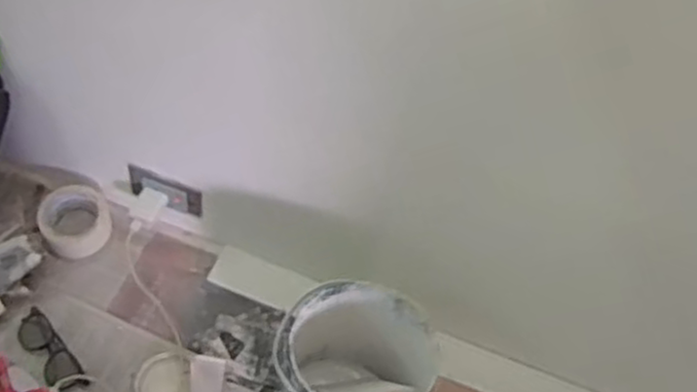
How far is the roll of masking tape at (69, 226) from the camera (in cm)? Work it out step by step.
Endpoints: (36, 222), (112, 222)
True span ≈ 11.1 cm
Apparent span = 112 - 36 = 76 px
Focal length ≈ 770 px
Depth = focal length × true span / apparent span = 770 × 11.1 / 76 = 112.5 cm
